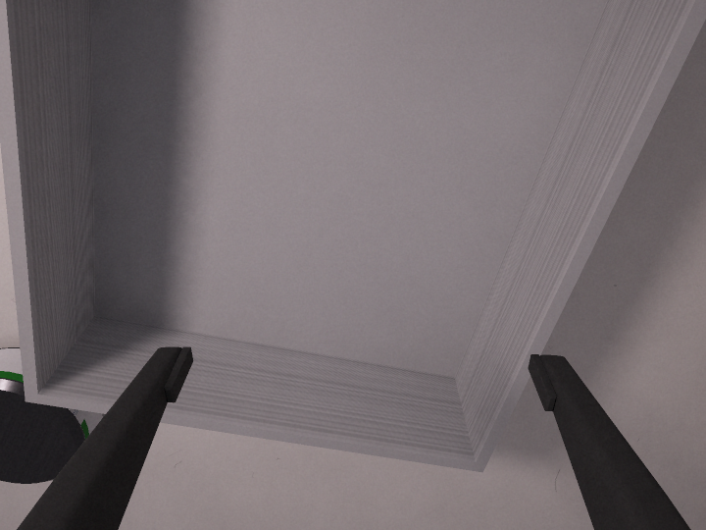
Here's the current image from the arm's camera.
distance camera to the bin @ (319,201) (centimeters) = 27.8
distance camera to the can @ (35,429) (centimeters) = 31.2
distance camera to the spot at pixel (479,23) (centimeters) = 23.7
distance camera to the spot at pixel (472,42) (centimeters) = 24.1
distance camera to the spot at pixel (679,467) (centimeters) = 37.9
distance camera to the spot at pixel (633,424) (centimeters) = 35.9
